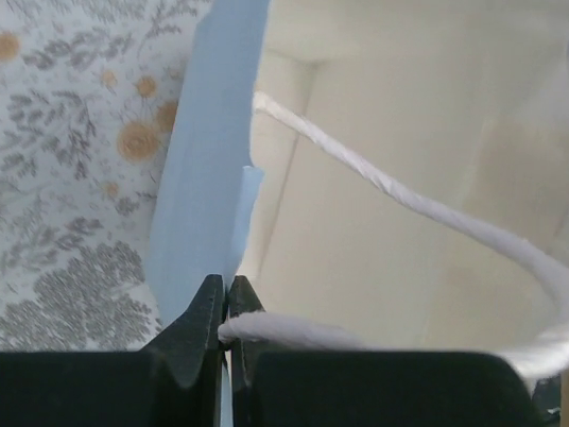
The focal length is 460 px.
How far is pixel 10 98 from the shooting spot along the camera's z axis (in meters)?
0.41

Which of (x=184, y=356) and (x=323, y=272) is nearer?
(x=184, y=356)

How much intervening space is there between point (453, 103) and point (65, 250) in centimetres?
35.7

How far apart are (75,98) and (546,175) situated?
1.291ft

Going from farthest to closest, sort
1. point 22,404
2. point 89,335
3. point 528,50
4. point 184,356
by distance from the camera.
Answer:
point 89,335, point 528,50, point 184,356, point 22,404

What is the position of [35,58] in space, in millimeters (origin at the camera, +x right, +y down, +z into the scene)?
(-242, -150, 420)

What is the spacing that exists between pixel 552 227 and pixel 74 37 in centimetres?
42.7

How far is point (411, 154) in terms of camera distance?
0.21m

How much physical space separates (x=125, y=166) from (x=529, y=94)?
338mm

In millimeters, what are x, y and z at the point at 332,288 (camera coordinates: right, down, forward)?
(21, 34, 210)

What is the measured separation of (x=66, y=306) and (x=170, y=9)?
30.6 centimetres

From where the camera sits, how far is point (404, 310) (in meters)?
0.20

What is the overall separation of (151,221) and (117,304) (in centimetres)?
8.5

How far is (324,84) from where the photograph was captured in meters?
0.22

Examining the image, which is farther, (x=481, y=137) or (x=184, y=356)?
(x=481, y=137)

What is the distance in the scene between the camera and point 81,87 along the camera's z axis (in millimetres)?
425

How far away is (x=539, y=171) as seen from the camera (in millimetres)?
203

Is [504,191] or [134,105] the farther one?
[134,105]

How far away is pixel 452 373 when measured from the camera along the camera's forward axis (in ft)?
0.11

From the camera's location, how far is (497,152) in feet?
0.68

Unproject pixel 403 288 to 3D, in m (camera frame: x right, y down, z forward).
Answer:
(0.051, 0.033, 0.203)

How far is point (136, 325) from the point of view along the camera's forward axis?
41.8cm

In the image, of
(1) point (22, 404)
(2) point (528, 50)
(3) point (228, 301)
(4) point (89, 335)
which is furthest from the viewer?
(4) point (89, 335)
